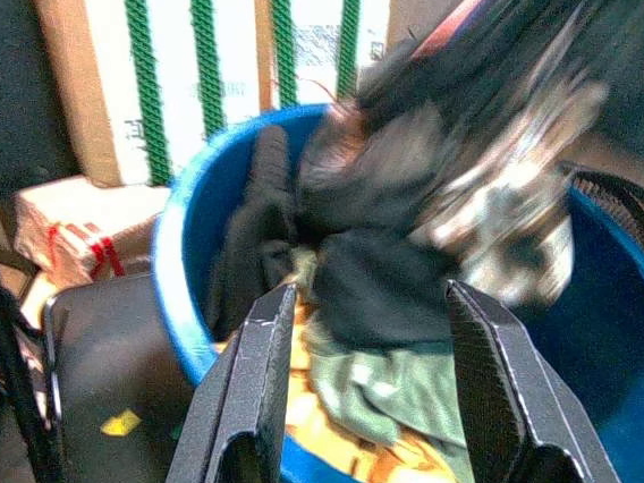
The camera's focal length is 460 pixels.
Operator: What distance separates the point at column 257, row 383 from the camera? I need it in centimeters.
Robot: Approximately 7.5 cm
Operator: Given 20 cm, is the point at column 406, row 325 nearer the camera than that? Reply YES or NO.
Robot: NO
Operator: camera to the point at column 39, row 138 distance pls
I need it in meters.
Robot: Approximately 0.351 m
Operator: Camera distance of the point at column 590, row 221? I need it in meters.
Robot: Approximately 0.347 m
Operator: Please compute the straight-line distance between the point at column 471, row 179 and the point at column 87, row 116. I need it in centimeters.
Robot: Approximately 24.1 cm
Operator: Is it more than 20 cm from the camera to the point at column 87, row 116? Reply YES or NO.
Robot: YES
